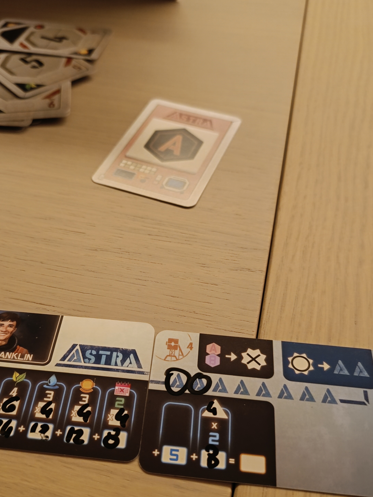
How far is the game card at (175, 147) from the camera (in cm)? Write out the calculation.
Opposite edges: (92, 179), (240, 120)
Real span ≈ 9.6 cm
Apparent span = √((240 - 92)² + (179 - 120)²) = 159 px
Focal length ≈ 490 px
Distance = focal length · real span / apparent span = 490 · 9.6 / 159 = 29.6 cm
